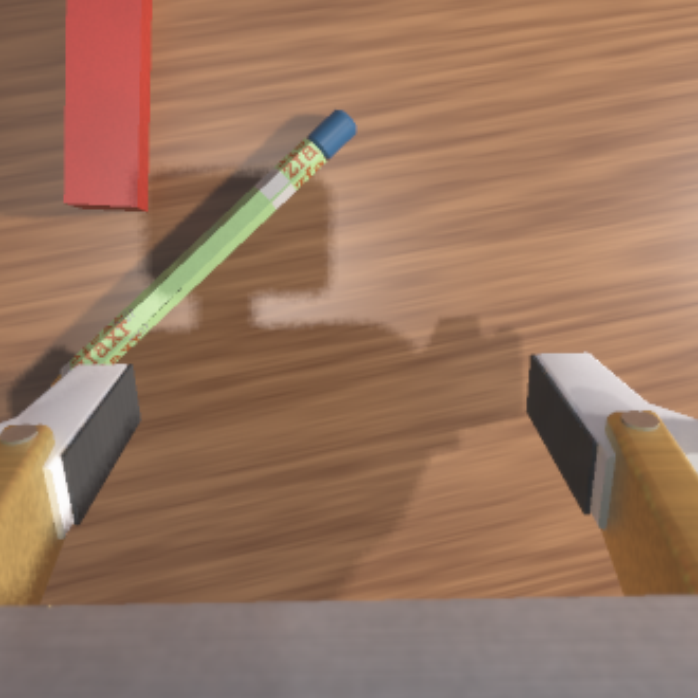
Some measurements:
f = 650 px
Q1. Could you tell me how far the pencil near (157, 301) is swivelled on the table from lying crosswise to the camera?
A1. 43°

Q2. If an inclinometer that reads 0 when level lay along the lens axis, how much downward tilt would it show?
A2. 79°

